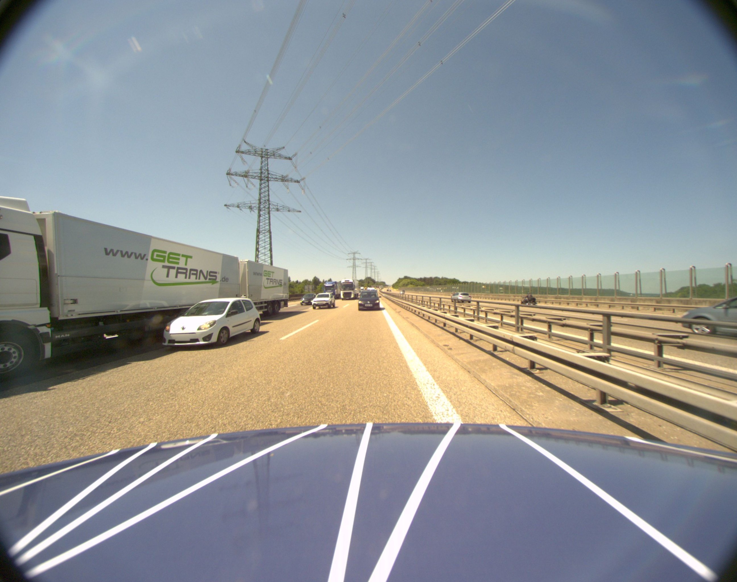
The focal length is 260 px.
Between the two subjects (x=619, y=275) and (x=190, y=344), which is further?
(x=619, y=275)

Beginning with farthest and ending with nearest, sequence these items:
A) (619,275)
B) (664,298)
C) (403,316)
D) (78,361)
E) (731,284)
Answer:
(619,275) > (664,298) > (731,284) > (403,316) > (78,361)

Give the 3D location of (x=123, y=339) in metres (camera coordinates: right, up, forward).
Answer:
(-9.33, -1.73, 9.80)

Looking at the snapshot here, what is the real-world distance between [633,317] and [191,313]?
84.1 feet

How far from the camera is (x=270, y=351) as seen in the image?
7.60 metres

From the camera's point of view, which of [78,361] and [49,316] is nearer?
[49,316]

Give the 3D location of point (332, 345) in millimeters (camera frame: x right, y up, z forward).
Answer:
(-1182, -1620, 8111)

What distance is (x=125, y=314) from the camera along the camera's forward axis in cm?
755

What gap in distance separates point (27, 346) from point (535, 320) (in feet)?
42.5

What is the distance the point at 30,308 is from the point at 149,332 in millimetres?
3118

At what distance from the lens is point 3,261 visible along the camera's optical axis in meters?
5.14

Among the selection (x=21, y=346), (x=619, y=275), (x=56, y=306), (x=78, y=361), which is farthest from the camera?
(x=619, y=275)

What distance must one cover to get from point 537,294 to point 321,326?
122 feet

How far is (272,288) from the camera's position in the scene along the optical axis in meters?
18.5

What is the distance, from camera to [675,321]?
15.2 meters

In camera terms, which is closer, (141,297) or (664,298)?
(141,297)

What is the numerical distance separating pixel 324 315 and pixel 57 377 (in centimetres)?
1380

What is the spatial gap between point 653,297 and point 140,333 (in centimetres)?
3516

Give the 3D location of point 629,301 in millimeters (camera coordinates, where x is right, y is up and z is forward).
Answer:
(24356, -729, 24267)

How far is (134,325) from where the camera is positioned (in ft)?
27.2

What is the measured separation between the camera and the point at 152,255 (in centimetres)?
860

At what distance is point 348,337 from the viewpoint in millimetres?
9445

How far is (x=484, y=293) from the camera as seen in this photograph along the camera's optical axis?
2202 inches
